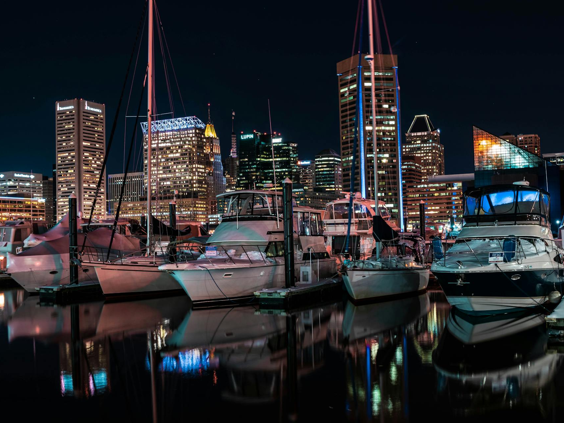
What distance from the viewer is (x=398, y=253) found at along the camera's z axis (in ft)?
96.3

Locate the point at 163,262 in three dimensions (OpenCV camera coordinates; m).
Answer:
(-5.53, 2.38, 23.68)

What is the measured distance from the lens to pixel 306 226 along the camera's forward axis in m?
24.5

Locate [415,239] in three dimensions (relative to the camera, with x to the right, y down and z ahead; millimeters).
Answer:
(7712, 1614, 29444)

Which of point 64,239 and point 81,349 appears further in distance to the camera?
point 64,239

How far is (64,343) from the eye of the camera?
14442mm

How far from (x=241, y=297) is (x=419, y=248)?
43.3ft

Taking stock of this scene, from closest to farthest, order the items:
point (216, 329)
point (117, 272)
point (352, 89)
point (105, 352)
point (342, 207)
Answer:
1. point (105, 352)
2. point (216, 329)
3. point (117, 272)
4. point (342, 207)
5. point (352, 89)

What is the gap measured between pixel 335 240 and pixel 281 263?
29.1 ft

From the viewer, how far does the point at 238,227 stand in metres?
22.5

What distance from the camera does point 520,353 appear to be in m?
11.9

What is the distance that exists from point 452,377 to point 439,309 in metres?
9.53

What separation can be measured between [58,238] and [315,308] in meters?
14.2

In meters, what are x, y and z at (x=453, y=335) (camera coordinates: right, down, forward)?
(4.80, 3.48, 14.26)

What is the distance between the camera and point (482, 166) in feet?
211

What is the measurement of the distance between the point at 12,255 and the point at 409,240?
71.0 feet

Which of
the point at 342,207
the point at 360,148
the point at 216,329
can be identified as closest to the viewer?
the point at 216,329

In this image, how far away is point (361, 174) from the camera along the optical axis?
36696 millimetres

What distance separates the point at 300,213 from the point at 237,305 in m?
6.04

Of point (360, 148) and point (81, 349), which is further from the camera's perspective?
point (360, 148)

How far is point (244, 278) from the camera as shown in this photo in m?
20.3

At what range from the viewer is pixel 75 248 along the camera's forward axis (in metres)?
24.1

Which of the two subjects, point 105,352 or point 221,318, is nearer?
point 105,352
